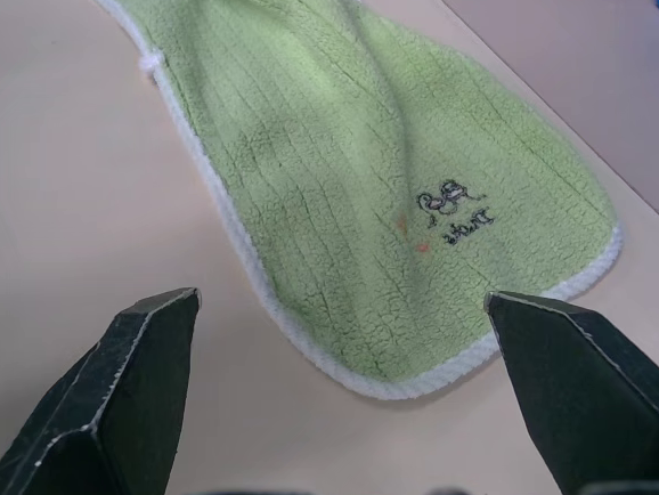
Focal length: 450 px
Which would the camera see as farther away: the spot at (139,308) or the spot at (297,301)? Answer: spot at (297,301)
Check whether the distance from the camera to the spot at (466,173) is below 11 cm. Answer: No
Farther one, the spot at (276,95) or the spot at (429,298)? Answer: spot at (276,95)
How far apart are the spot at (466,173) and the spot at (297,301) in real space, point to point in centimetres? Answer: 12.4
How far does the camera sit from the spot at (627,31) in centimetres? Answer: 36.5
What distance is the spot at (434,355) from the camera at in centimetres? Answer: 20.3
